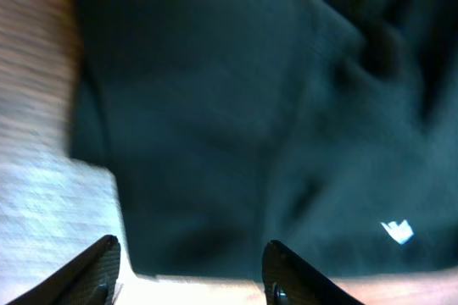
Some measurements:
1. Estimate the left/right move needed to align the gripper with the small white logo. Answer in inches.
right by 5.9 in
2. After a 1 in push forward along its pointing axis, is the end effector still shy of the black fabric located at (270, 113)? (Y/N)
Y
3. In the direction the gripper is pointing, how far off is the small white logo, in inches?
3.2 in
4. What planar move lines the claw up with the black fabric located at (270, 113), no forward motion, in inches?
right by 1.4 in / up by 1.4 in
